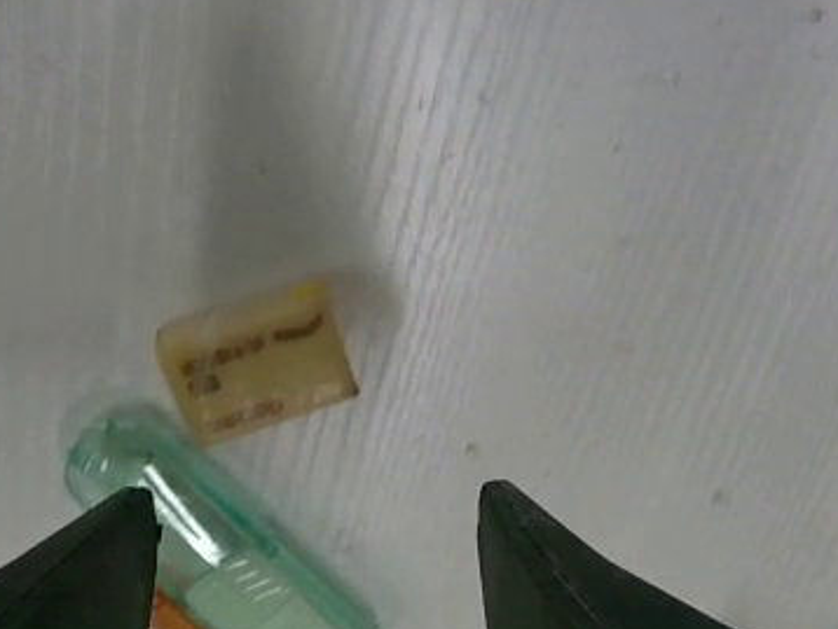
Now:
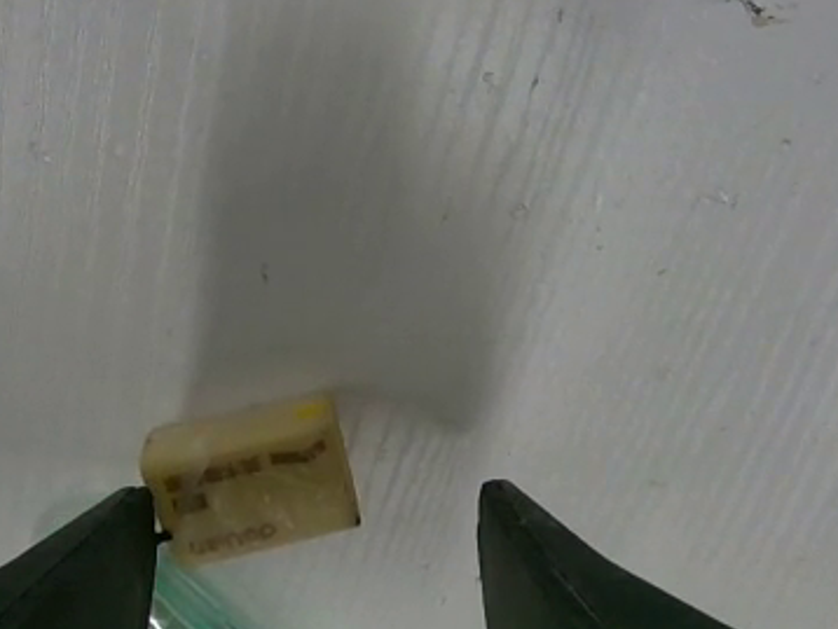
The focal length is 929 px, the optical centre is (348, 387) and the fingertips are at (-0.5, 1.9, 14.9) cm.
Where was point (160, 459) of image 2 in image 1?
[173, 346]
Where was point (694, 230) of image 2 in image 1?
[643, 107]
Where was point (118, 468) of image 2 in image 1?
[133, 361]
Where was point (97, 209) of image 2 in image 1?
[105, 112]
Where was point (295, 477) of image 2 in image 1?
[297, 353]
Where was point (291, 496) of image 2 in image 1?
[294, 372]
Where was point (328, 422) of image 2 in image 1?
[324, 300]
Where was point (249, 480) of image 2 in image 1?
[255, 358]
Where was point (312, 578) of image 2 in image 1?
[316, 455]
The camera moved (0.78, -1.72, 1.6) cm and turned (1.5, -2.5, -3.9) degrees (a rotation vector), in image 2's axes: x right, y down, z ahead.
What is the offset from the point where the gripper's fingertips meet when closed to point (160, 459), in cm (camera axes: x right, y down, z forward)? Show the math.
Same point in image 1: (173, 346)
Lens distortion: small
With the camera's turn undone = (173, 346) rotated by (-1.5, 2.5, 3.9) degrees = (217, 360)
Shift in y = 360 - 459 = -99 px
Pixels from centre = 360 - 387 = -27 px
Depth = (focal length × move down - pixels from centre × move ahead) / shift = (929 × (-1.72) - (-27) × 1.6) / (-99) = (-1597.88 - (-43.2)) / (-99) = -1554.68 / (-99) = 15.7 cm
Right of the camera = (x - centre x) × depth / focal length = (160 - 348) × 15.7 / 929 = -3.2 cm
Down from the camera = (y - centre y) × depth / focal length = (459 - 387) × 15.7 / 929 = 1.2 cm
From the fingertips = (right, down, depth) - fingertips = (-3.2, 1.2, 15.7) - (-0.5, 1.9, 14.9) = (-2.7, -0.7, 0.8) cm
Between the fingers? maybe
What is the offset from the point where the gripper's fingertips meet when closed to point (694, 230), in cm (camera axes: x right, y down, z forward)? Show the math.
Same point in image 1: (643, 107)
Lens distortion: small
With the camera's turn undone = (643, 107) rotated by (-1.5, 2.5, 3.9) degrees = (704, 151)
Shift in y = 151 - 230 = -79 px
Pixels from centre = 151 - 387 = -236 px
Depth = (focal length × move down - pixels from centre × move ahead) / shift = (929 × (-1.72) - (-236) × 1.6) / (-79) = (-1597.88 - (-377.6)) / (-79) = -1220.28 / (-79) = 15.4 cm
Right of the camera = (x - centre x) × depth / focal length = (694 - 348) × 15.4 / 929 = 5.7 cm
Down from the camera = (y - centre y) × depth / focal length = (230 - 387) × 15.4 / 929 = -2.6 cm
From the fingertips = (right, down, depth) - fingertips = (5.7, -2.6, 15.4) - (-0.5, 1.9, 14.9) = (6.2, -4.5, 0.5) cm
Between the fingers? no
